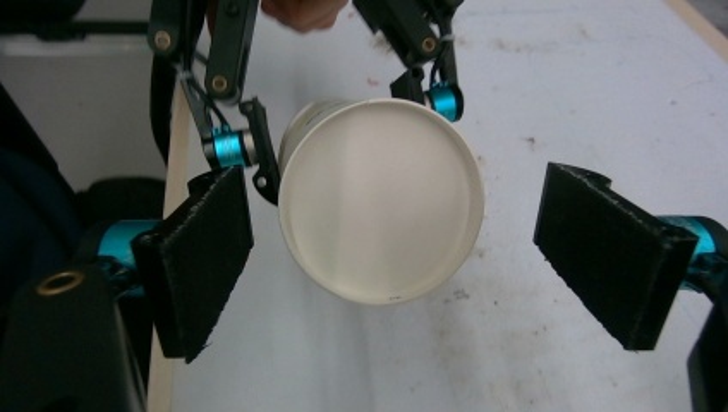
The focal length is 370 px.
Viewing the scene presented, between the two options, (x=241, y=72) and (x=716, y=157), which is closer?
(x=241, y=72)

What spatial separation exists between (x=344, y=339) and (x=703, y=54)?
0.452m

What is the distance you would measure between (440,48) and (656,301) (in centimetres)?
11.0

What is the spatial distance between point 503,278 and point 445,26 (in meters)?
0.152

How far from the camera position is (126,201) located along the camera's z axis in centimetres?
34.3

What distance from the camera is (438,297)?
0.221 m

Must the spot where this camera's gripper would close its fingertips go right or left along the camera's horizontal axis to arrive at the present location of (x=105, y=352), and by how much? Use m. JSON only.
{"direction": "left", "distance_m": 0.045}

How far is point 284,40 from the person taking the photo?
1.099 ft

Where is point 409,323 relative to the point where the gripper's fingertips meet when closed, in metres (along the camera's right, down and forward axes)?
(0.017, 0.060, 0.099)

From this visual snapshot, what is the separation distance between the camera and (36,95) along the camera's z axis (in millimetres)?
1004

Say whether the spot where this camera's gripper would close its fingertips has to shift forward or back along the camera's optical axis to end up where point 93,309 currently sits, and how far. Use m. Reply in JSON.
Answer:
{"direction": "back", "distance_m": 0.053}

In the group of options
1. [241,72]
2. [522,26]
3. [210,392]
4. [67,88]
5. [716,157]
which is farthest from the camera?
[67,88]

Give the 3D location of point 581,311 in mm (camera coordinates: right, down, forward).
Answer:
(131, 64, 223)

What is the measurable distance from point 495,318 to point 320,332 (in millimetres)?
101

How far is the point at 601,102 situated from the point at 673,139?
0.063 metres

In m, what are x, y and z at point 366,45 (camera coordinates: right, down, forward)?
(0.003, -0.146, 0.339)

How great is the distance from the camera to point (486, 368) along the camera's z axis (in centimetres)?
20.2

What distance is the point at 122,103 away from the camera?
3.334ft

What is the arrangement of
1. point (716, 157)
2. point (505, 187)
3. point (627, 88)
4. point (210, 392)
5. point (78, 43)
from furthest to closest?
point (78, 43), point (627, 88), point (716, 157), point (505, 187), point (210, 392)

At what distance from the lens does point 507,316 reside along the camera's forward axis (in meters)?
0.218

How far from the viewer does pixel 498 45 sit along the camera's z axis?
1.166 feet

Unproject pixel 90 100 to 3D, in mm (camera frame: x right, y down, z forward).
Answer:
(-747, -288, 1012)

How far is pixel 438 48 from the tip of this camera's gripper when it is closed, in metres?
0.074

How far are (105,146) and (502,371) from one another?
3.512 feet

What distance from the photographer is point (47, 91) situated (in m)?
1.011

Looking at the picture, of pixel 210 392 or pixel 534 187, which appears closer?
pixel 210 392

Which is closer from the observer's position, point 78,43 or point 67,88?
point 67,88
